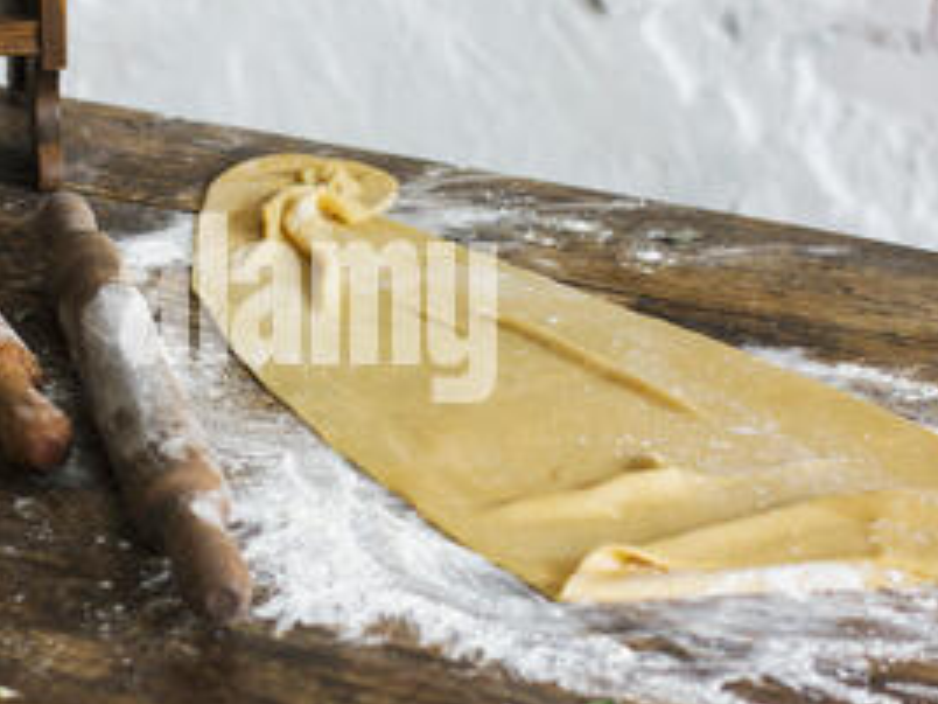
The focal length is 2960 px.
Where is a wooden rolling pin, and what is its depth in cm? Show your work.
Location: (141, 411)
Endpoints: (54, 197), (229, 621)
Size in the image = √((229 − 54)² + (621 − 197)²) = 459 px
True size ≈ 31.8 cm
Depth = focal length × true size / size in the image = 2960 × 31.8 / 459 = 205.1 cm
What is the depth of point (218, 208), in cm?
254.6
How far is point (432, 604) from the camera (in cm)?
193.0
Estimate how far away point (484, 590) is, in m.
1.95
